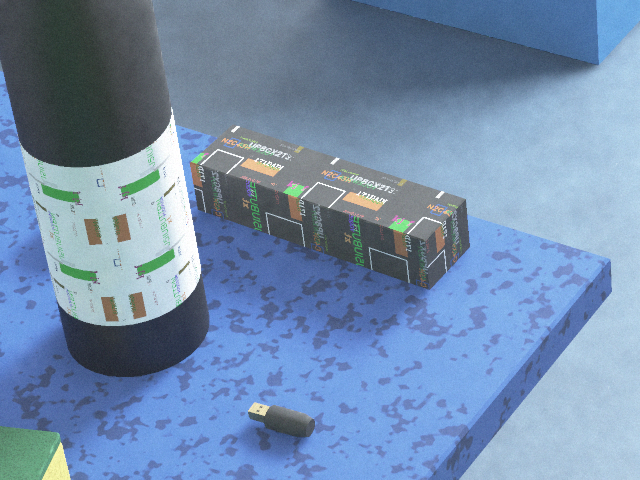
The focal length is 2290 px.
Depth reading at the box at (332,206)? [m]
about 1.40 metres
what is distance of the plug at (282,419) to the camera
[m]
about 1.29 metres
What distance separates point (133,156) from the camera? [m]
about 1.26 metres
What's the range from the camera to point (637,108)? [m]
about 2.63 metres
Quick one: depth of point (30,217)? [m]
about 1.49 metres
